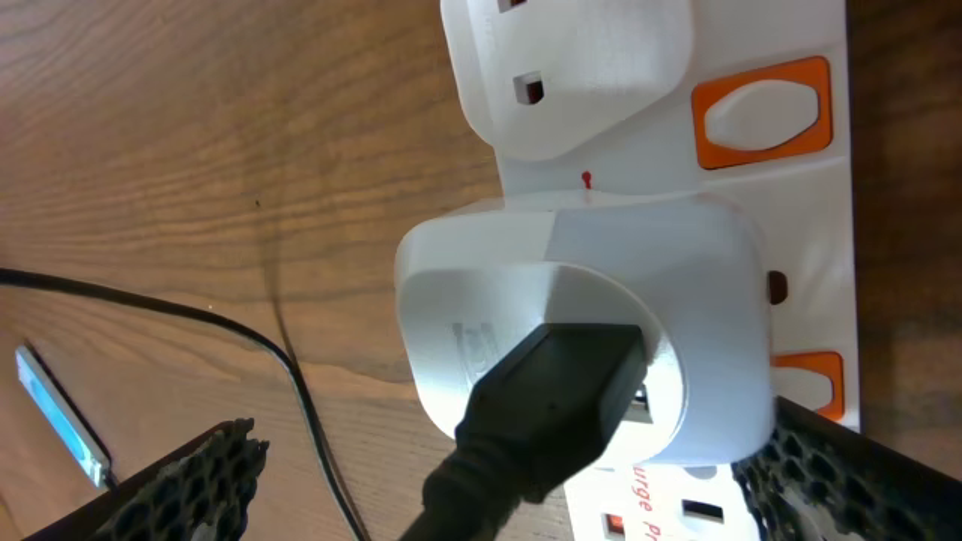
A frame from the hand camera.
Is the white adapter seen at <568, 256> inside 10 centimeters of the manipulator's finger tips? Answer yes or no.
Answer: Yes.
